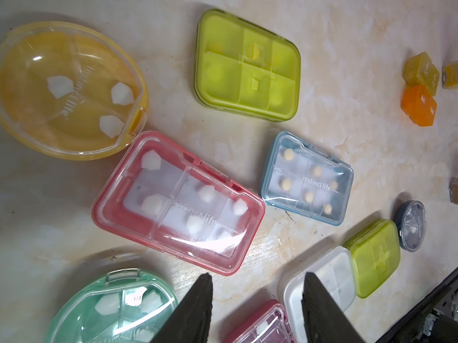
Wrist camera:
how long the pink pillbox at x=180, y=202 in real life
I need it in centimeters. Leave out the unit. 11.5
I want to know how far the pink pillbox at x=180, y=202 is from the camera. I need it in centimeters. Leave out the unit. 14.9
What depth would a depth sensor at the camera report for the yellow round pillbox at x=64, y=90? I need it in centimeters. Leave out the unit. 12.4
